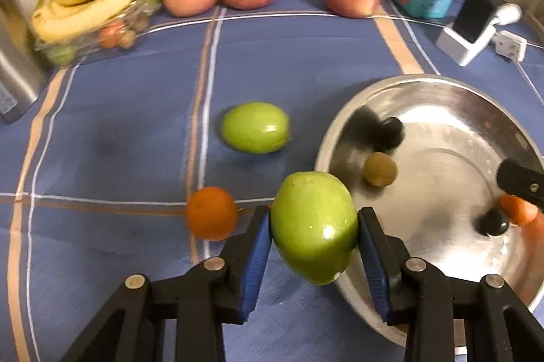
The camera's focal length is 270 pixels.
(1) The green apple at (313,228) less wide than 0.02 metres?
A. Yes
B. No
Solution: B
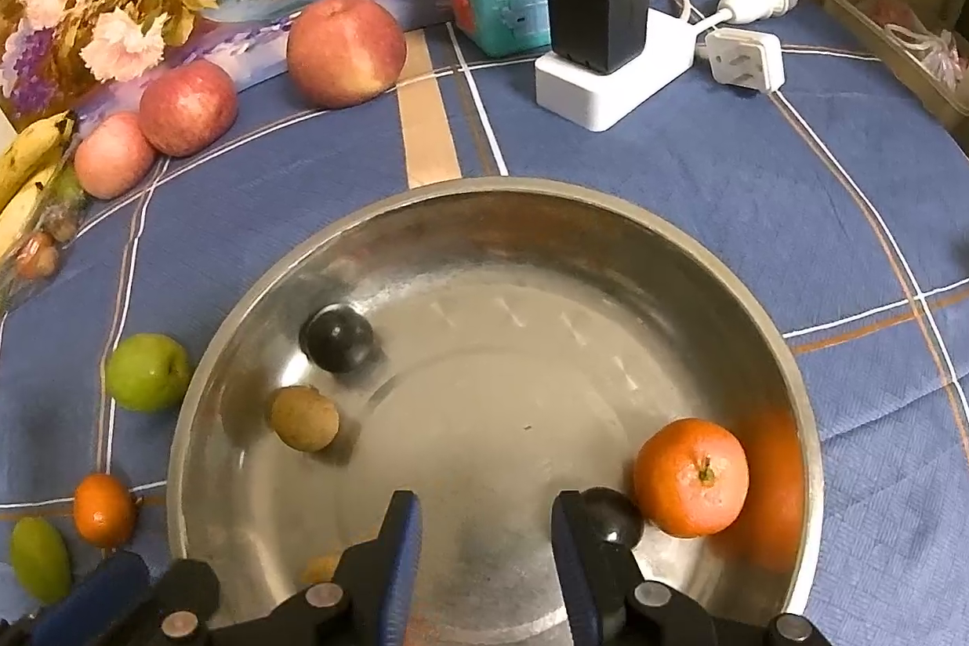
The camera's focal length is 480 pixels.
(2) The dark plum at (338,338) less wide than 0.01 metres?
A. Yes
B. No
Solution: B
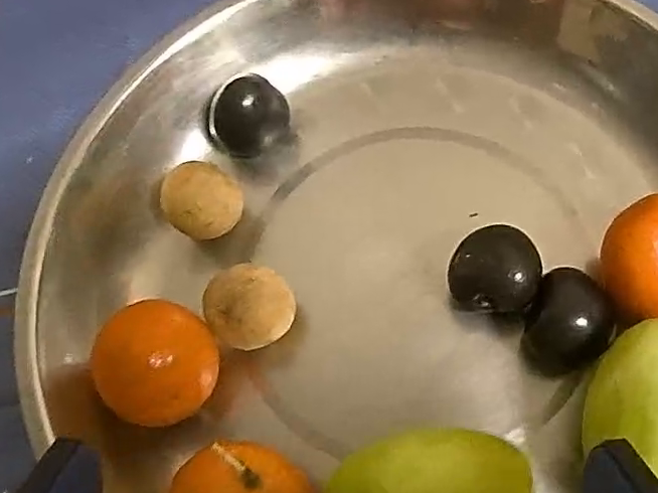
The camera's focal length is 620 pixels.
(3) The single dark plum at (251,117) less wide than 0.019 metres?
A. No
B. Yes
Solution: A
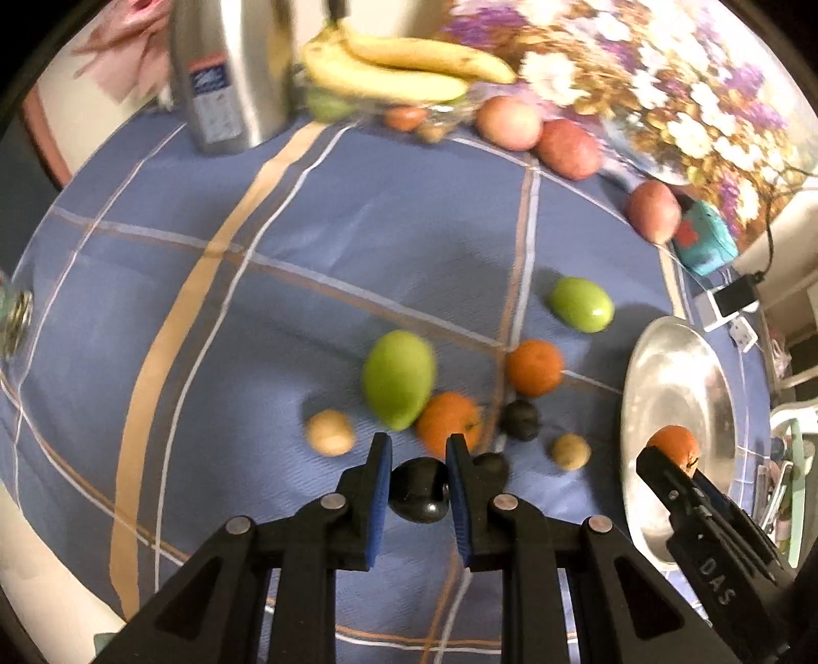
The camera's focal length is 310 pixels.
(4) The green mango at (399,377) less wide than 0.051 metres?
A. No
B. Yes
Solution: B
